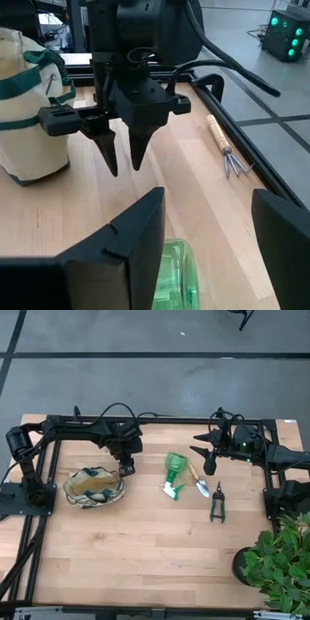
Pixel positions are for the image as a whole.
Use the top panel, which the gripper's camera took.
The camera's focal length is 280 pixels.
Prompt: Is the gripper to the left of the rake at 225,147 in the image? Yes or no?
Response: Yes

Prompt: How far ahead along the tool axis is the rake at 225,147 from the TCP?
Response: 35.5 cm

